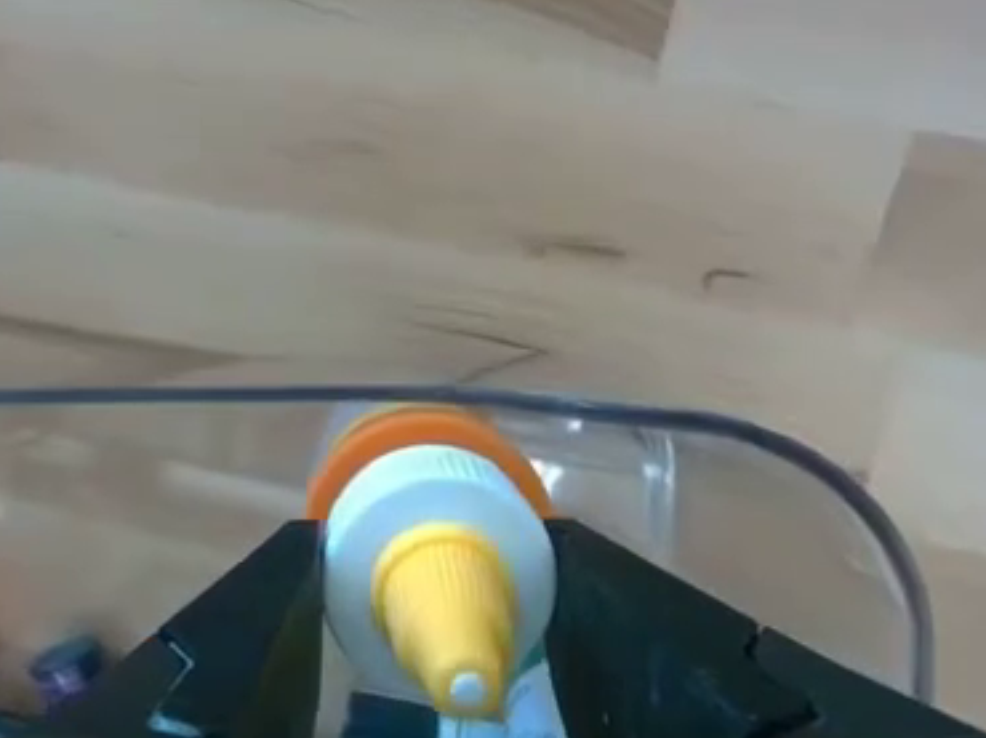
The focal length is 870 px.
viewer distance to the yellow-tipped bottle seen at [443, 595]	9.0 cm
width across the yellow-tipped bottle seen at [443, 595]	1.4 cm
